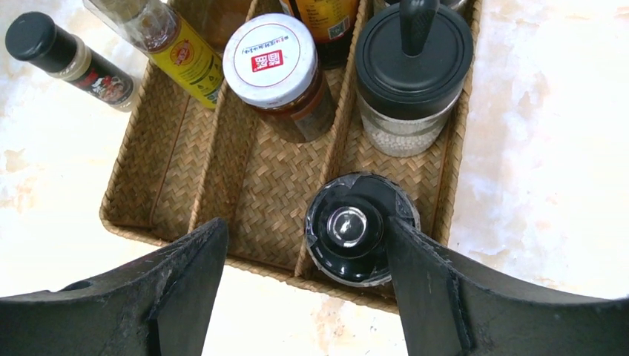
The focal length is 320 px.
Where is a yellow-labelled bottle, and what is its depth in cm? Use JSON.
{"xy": [145, 21], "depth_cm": 19.4}
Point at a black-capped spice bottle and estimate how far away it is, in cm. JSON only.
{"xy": [40, 44], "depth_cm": 23.6}
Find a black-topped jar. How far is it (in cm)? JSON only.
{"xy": [415, 44], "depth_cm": 15.6}
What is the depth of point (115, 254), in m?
0.308
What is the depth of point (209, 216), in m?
0.249
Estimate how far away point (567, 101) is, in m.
0.254
